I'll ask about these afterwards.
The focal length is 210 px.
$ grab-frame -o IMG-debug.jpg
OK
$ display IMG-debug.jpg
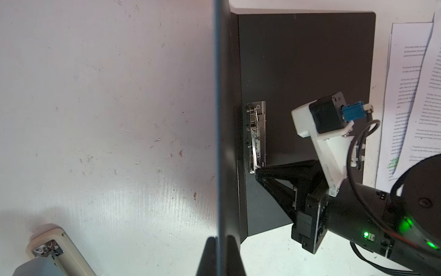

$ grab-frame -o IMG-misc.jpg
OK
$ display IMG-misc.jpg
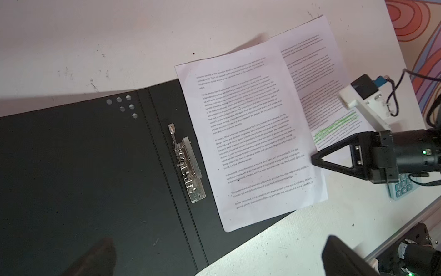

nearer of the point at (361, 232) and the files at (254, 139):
the files at (254, 139)
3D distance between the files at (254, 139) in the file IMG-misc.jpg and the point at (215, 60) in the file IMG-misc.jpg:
16.4 cm
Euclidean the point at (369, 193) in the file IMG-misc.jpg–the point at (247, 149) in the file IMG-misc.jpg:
34.1 cm
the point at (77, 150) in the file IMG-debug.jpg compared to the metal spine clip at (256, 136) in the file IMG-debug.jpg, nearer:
the point at (77, 150) in the file IMG-debug.jpg
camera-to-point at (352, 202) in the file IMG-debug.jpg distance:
21.1 cm
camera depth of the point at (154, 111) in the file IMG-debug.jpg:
25.9 cm
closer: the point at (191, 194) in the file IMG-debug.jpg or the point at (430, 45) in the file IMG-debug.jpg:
the point at (191, 194) in the file IMG-debug.jpg
